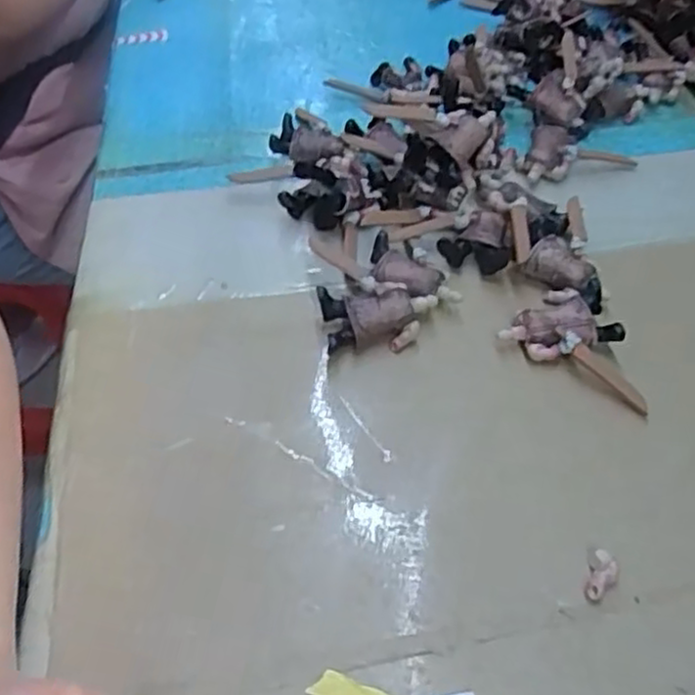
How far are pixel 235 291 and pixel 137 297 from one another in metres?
0.053

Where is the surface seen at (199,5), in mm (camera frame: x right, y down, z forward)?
(-131, -304, 646)

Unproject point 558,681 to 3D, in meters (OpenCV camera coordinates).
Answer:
(0.078, 0.123, 0.275)

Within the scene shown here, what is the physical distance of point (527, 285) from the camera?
40.8cm

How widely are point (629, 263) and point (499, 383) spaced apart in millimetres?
117

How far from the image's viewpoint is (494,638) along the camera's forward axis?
28.6cm

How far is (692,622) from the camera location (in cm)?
28.8

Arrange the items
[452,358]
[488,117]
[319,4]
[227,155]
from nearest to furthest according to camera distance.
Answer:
[452,358], [488,117], [227,155], [319,4]

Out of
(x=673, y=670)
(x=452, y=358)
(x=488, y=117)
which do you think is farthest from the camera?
(x=488, y=117)

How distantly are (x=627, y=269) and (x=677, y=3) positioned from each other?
281mm

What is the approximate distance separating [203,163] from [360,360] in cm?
19.9

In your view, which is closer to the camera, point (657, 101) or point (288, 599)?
point (288, 599)

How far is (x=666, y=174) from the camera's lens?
46.5 centimetres

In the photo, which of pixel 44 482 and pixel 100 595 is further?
pixel 44 482

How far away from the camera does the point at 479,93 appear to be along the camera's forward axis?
1.598 feet

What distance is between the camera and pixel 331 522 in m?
0.320

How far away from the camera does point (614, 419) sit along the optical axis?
1.144 feet

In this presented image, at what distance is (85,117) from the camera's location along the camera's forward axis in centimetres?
71.5

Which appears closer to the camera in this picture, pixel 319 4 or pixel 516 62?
pixel 516 62

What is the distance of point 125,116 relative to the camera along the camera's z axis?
0.534 meters

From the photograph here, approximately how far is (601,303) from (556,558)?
0.475 feet

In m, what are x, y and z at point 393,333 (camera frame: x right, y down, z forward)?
(0.024, -0.008, 0.379)

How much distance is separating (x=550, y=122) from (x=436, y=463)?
0.877 feet
